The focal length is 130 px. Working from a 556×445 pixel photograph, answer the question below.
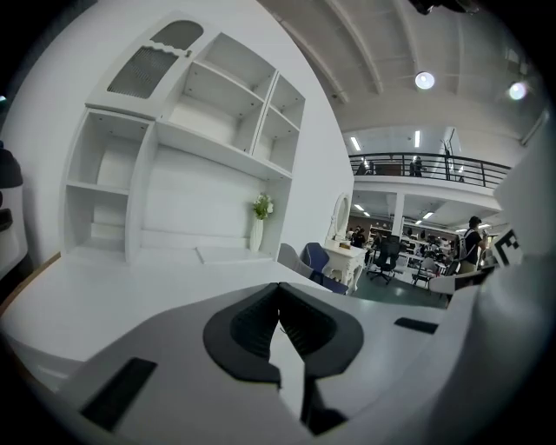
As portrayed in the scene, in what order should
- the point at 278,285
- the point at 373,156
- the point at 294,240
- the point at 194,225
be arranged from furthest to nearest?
the point at 373,156, the point at 294,240, the point at 194,225, the point at 278,285

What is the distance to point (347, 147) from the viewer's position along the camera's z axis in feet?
14.433

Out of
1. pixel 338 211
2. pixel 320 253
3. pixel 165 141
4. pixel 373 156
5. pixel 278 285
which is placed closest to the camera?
pixel 278 285

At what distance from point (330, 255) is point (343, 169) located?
1.354 meters

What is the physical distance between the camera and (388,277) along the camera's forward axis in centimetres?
267.4

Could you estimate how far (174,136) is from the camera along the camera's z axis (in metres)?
0.385

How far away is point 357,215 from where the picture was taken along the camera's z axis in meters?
5.250

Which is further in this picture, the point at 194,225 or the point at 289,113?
the point at 289,113

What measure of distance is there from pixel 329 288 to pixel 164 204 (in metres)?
1.465

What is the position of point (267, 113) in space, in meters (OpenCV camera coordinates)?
(-0.044, -0.592, 0.601)

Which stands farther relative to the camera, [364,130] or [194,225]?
[364,130]

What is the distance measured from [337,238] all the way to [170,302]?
1.899m

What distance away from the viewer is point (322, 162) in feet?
4.573

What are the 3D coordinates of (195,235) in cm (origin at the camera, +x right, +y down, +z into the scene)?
(-43.1, 8.0, 65.0)

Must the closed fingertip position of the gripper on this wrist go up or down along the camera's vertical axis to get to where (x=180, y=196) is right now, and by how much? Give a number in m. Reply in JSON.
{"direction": "up", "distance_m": 0.178}

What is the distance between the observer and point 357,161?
13.364 feet

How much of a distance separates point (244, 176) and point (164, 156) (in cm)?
46.4

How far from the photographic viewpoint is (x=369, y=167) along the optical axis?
12.235 ft

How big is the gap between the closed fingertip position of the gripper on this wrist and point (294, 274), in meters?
0.573

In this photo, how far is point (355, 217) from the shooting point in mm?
5303

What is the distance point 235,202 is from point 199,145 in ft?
1.279

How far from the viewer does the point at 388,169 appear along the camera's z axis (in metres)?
3.213

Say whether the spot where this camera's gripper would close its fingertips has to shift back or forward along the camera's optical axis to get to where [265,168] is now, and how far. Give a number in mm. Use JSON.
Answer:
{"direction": "forward", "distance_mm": 536}

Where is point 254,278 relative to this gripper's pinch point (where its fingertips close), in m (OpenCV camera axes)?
(-0.094, 0.180, 0.396)

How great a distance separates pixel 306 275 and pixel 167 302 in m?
1.092

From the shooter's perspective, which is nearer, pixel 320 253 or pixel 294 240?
pixel 294 240

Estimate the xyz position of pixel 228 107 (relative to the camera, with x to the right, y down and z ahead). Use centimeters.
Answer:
(-25.8, -63.6, 57.3)
